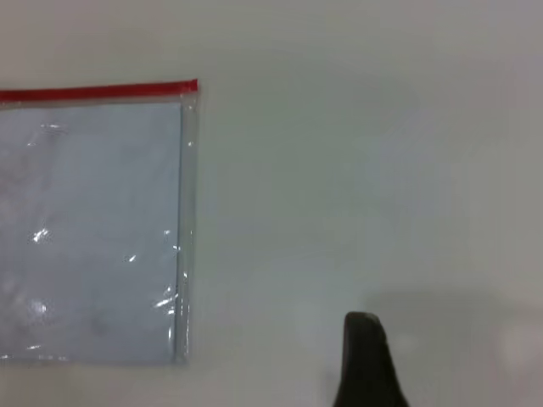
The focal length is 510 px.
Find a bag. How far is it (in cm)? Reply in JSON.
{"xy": [93, 229], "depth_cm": 43.9}
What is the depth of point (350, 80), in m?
0.44
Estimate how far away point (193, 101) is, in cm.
45.5
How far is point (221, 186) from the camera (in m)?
0.43
